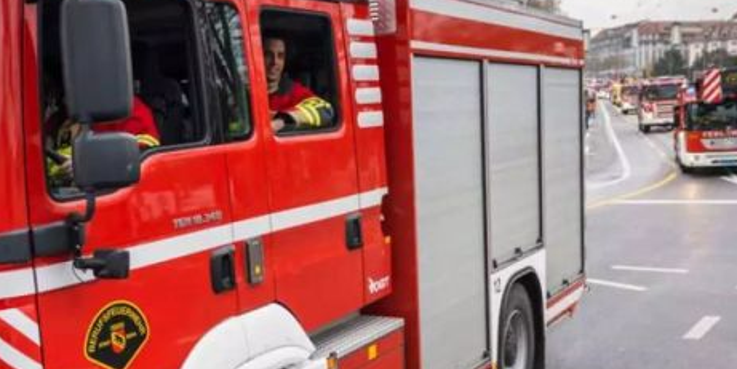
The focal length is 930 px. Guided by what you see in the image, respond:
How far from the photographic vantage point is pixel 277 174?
12.3 ft

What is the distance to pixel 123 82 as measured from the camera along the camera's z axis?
8.48 ft

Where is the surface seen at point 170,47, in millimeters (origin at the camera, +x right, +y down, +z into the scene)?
(-719, -500, 3354)

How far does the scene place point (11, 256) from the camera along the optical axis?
8.46ft

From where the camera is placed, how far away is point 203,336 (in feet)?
10.8

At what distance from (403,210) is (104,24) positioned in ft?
7.82

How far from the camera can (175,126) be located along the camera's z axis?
11.0ft

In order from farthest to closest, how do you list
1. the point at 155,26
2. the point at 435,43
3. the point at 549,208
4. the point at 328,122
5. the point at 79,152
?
1. the point at 549,208
2. the point at 435,43
3. the point at 328,122
4. the point at 155,26
5. the point at 79,152

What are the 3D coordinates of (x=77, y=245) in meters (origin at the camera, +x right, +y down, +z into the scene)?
(-0.87, 0.18, 2.72)

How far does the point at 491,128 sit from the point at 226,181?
103 inches

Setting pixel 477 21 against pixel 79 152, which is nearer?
pixel 79 152

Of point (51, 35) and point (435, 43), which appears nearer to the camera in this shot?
point (51, 35)

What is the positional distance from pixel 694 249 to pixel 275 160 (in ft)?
38.9

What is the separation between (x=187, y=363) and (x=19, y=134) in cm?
102

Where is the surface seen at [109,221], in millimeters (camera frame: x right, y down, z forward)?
(-823, 115, 2897)

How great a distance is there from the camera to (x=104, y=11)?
2.56 metres

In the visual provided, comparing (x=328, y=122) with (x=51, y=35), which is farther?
(x=328, y=122)

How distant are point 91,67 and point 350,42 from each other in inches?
77.2

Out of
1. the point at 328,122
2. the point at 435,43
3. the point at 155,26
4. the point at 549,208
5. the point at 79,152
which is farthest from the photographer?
the point at 549,208

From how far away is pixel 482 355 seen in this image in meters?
5.64

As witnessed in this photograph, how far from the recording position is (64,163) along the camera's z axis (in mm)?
2880

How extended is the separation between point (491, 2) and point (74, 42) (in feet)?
12.1

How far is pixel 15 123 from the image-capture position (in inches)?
104
